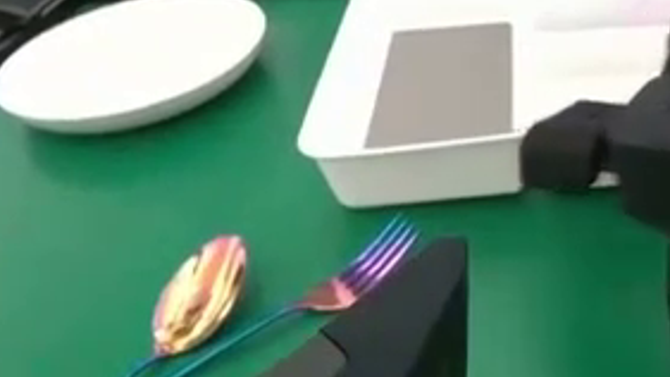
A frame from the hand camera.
Q1. Say whether pixel (365, 196) is located less than 90 cm from the camera that shot this. Yes or no?
A1. yes

Q2. Camera distance of pixel (664, 223)?
A2. 23 cm

Q3. How far from the camera would you say pixel (566, 354) is?
A3. 34 cm

Q4. closer to camera: pixel (523, 297) or pixel (180, 77)?
A4. pixel (523, 297)

Q5. How much more remote from the camera is pixel (602, 292) than pixel (451, 297)?
A5. 28 cm

Q6. how far between pixel (566, 354) and pixel (523, 297)
A6. 4 cm

